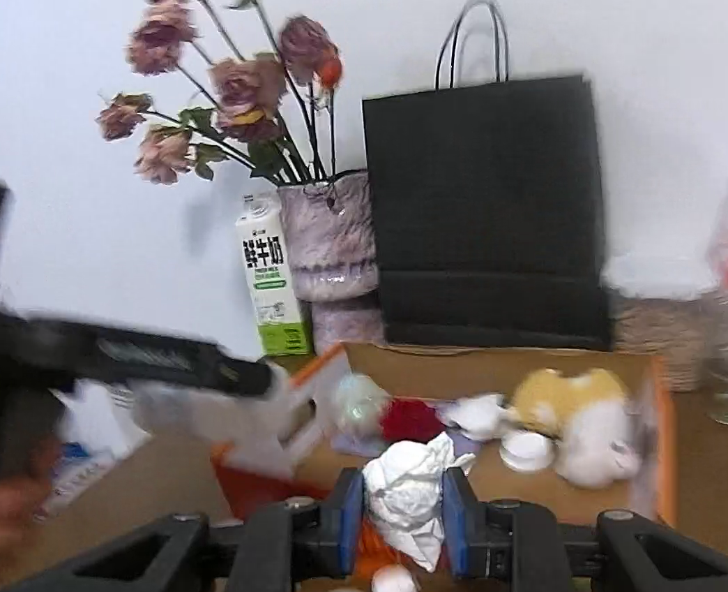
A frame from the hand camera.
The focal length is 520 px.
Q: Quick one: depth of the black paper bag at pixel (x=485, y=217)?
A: 20 inches.
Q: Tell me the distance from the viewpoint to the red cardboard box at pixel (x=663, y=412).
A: 13 inches.
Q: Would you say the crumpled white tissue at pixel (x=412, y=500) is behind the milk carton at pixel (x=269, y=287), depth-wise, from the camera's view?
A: No.
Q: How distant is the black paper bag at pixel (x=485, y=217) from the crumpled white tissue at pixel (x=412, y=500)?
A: 16 inches.
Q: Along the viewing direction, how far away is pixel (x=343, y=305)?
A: 25 inches.
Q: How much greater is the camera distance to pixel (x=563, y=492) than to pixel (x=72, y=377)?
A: 7 inches.
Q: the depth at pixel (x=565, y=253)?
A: 18 inches.
